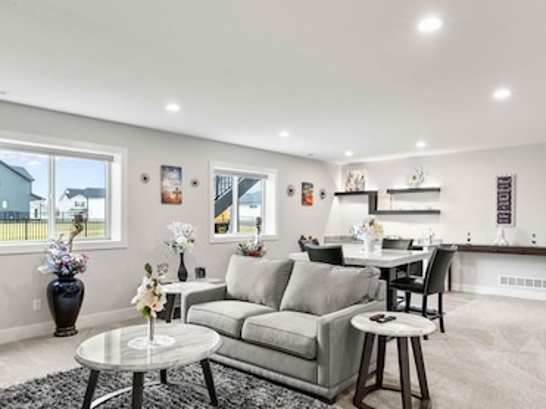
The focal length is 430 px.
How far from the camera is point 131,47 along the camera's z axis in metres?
3.03

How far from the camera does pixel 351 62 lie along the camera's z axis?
324 cm

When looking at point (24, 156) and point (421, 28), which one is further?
point (24, 156)

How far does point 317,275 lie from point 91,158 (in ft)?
10.5

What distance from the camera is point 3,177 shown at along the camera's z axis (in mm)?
4607

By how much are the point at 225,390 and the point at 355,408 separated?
35.4 inches

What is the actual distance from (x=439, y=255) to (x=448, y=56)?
217 centimetres

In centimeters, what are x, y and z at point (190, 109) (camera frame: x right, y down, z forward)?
(-86, -100, 461)

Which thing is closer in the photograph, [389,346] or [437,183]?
[389,346]

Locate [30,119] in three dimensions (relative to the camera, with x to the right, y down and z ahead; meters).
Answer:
(-2.51, -0.87, 4.56)

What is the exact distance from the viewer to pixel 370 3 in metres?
2.36

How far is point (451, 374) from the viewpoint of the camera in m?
3.34

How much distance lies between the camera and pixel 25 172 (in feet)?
15.7

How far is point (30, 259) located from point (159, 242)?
1.53 meters

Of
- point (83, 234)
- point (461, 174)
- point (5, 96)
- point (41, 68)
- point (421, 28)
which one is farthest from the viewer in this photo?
point (461, 174)

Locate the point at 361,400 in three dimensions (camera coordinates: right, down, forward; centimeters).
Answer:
(59, 130, 278)

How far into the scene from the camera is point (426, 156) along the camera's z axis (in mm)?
7689

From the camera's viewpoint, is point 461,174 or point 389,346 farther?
point 461,174

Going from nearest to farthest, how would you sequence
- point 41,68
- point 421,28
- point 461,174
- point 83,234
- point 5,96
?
point 421,28, point 41,68, point 5,96, point 83,234, point 461,174

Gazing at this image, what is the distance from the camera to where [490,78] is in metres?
3.51

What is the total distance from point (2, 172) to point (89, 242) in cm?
112

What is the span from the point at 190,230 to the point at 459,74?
140 inches

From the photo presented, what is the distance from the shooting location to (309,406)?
271cm
